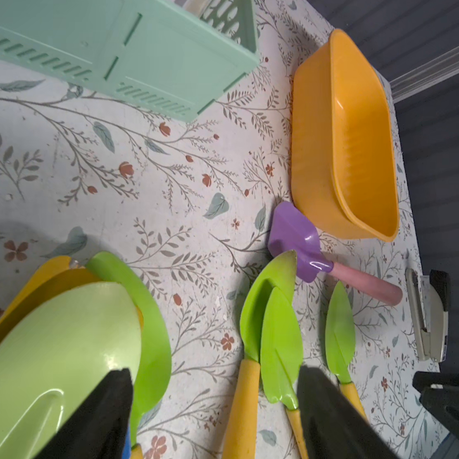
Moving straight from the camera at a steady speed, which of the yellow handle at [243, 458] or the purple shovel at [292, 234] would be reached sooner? the yellow handle
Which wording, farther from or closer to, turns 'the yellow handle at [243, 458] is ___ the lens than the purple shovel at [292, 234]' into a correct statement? closer to
